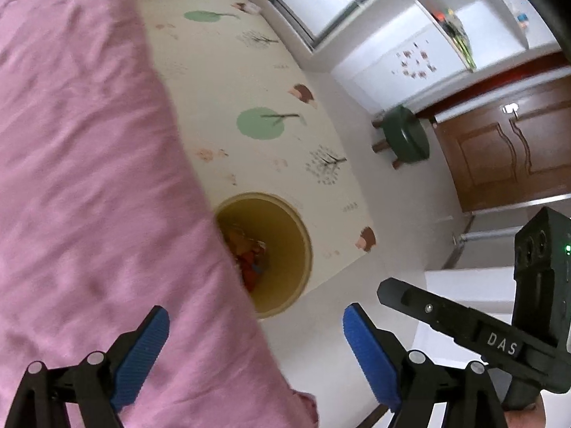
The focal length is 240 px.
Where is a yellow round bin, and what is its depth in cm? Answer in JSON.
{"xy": [287, 239], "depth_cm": 65.2}
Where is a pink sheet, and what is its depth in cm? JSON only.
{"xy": [57, 215], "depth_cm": 17.8}
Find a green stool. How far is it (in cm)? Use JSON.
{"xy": [406, 133], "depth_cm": 98.2}
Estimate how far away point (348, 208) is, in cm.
103.3
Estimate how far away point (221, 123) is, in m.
0.82
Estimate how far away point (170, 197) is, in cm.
23.5
